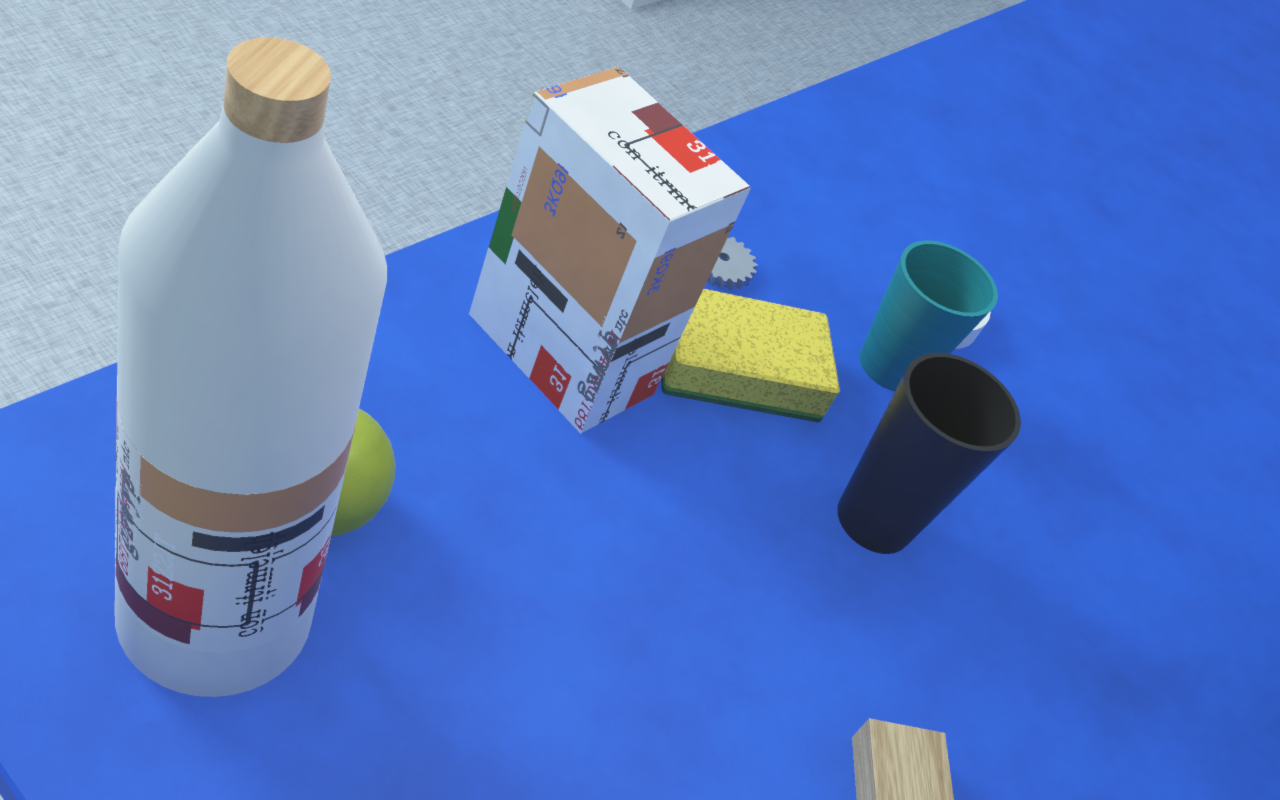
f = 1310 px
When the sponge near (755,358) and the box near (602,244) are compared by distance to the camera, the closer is the box.
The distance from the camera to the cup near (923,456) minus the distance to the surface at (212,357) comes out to 268 millimetres.
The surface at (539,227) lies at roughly 705 millimetres from the camera.
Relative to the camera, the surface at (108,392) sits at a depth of 673 millimetres.
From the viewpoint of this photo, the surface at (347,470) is 616 millimetres away.
